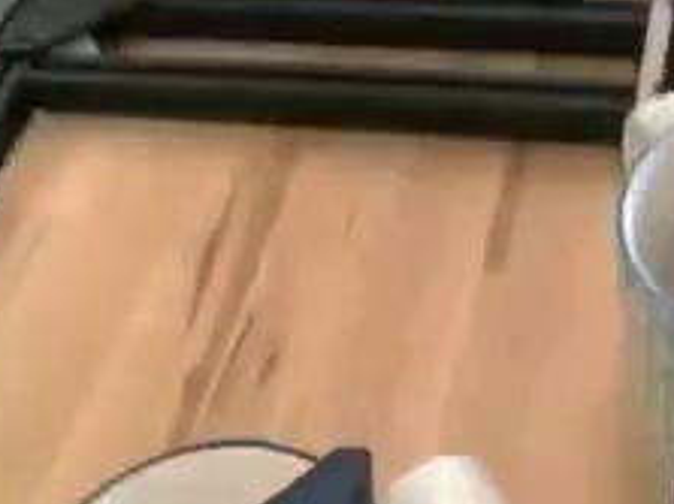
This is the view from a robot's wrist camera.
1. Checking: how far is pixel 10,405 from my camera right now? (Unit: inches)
14.6 in.
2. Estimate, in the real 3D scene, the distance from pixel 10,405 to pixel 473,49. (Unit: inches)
9.4 in.
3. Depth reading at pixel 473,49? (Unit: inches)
17.1 in.
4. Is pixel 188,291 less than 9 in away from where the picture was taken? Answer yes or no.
No.
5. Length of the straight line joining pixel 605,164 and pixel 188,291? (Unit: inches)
6.7 in.
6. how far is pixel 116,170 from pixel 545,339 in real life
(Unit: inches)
8.2 in.
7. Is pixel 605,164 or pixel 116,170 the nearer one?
Pixel 605,164.
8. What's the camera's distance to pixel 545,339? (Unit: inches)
13.2 in.
